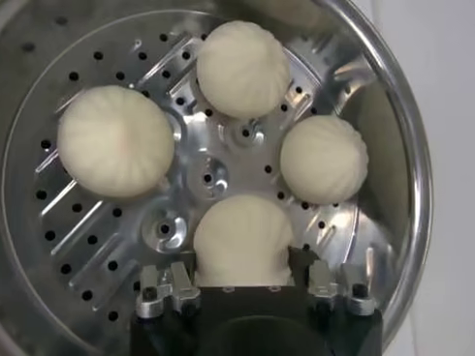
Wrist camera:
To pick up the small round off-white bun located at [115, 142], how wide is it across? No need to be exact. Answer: Roughly 3 in.
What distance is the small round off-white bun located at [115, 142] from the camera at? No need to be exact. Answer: Estimated at 8 in.
